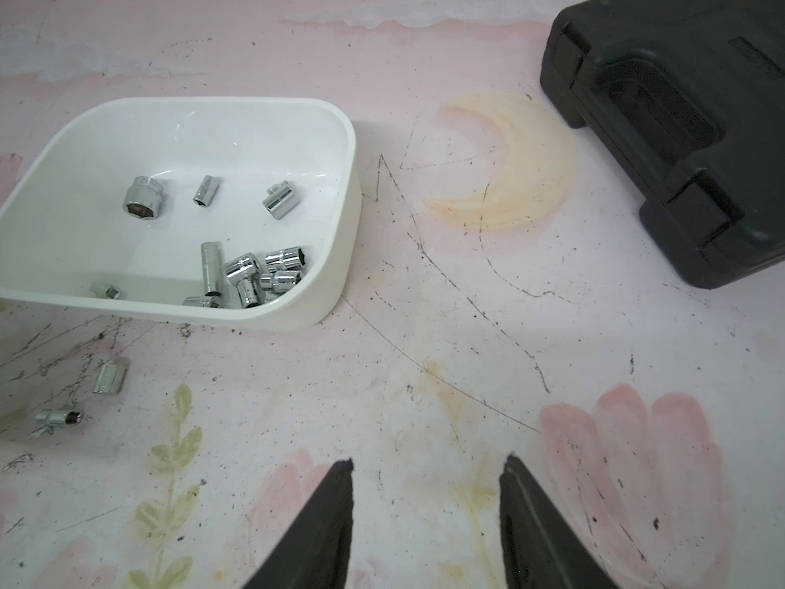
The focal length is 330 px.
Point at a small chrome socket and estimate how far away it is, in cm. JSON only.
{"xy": [143, 195], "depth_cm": 28.9}
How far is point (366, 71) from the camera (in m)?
0.361
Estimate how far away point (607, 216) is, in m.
0.265
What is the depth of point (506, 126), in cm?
31.2
